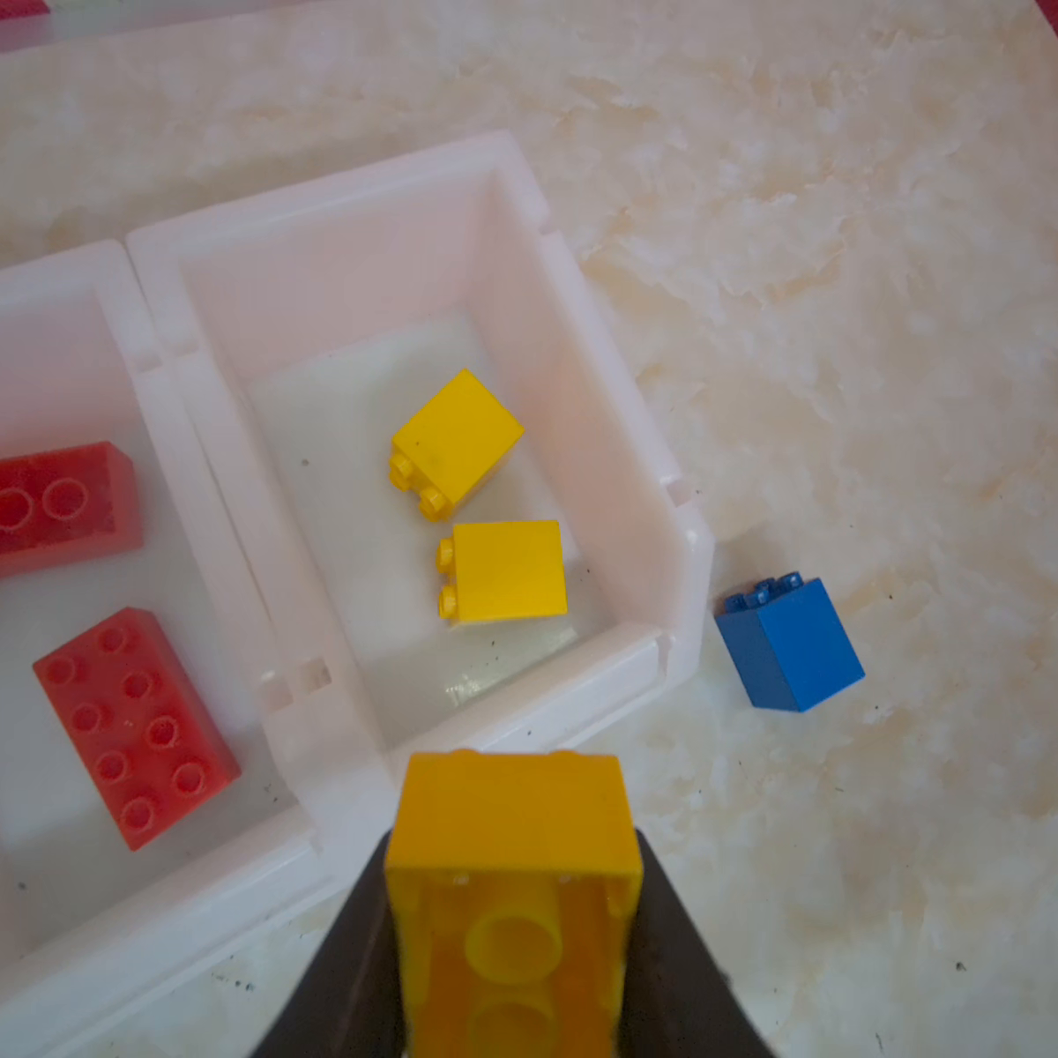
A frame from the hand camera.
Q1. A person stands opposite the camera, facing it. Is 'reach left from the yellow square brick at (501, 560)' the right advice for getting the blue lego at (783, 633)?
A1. Yes

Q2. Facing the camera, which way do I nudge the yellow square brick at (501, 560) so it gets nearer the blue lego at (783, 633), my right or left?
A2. Left

